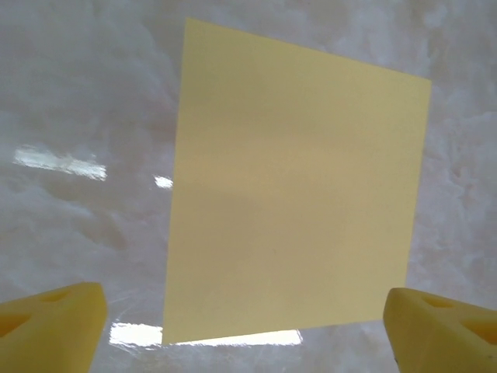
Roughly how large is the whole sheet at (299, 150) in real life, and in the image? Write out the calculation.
Physical span ≈ 18.9 cm
Edges: (285, 329), (308, 49)
Apparent span = sqrt((308 - 285)^2 + (329 - 49)^2) = 281 px
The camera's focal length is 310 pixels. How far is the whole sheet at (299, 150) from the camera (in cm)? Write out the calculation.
Depth = focal length * physical span / apparent span = 310 * 18.9 / 281 = 20.9 cm
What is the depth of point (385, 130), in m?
0.224
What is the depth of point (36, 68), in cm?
14.7
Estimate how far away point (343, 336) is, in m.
0.231
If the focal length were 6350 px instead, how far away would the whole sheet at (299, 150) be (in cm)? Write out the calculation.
Depth = focal length * physical span / apparent span = 6350 * 18.9 / 281 = 427.1 cm
